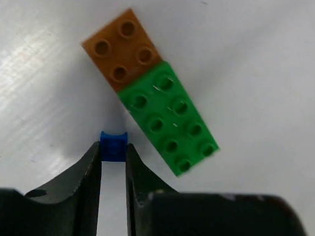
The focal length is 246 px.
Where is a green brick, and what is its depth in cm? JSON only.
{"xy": [171, 123], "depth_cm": 13.4}
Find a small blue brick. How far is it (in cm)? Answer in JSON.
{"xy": [113, 143], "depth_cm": 14.2}
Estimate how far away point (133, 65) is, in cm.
12.7
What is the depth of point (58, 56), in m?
0.130
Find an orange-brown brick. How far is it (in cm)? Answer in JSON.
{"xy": [123, 49], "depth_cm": 12.5}
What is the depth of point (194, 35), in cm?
13.8
